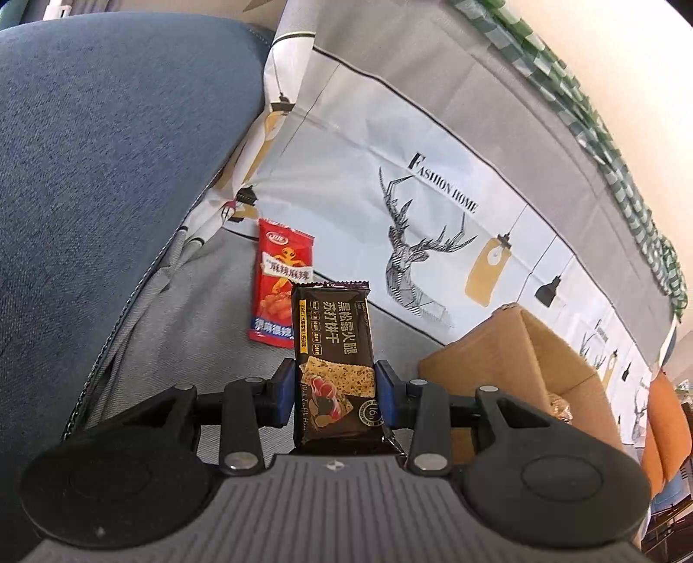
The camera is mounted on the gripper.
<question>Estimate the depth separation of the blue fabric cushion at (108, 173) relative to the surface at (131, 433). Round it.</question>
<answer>About 3 cm further away.</answer>
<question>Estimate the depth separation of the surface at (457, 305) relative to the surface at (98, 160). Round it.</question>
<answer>About 39 cm further away.</answer>
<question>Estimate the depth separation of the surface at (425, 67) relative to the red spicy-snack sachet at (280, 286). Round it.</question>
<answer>About 6 cm further away.</answer>
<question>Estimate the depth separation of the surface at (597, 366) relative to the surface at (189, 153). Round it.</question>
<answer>About 47 cm further away.</answer>
